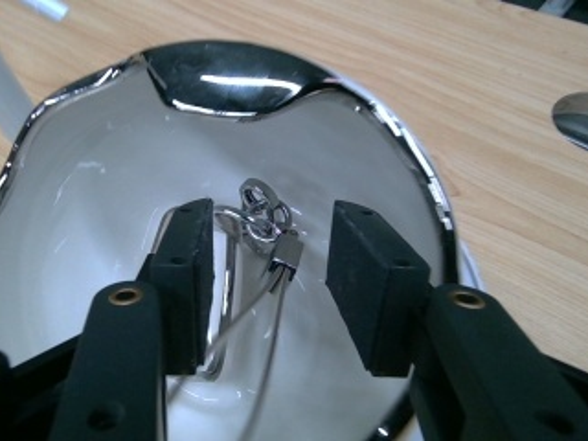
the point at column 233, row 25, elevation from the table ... 0 centimetres
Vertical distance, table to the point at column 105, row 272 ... 4 centimetres
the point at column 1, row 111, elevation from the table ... 6 centimetres
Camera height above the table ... 18 centimetres
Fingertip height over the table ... 8 centimetres
